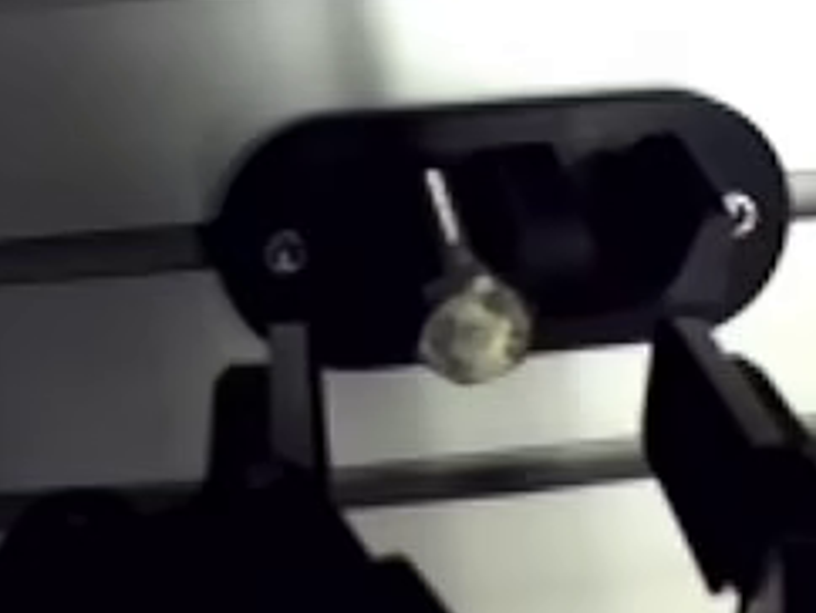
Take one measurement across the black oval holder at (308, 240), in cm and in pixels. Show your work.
True size ≈ 10.5 cm
Edges: (208, 254), (786, 201)
Size in pixels = √((786 - 208)² + (254 - 201)²) = 580 px
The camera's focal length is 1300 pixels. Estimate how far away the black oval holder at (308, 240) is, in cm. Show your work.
Depth = focal length × true size / size in pixels = 1300 × 10.5 / 580 = 23.5 cm
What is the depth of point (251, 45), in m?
0.227
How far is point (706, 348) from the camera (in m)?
0.163
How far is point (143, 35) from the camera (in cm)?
22.6
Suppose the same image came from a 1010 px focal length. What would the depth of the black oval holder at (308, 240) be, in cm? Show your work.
Depth = focal length × true size / size in pixels = 1010 × 10.5 / 580 = 18.3 cm
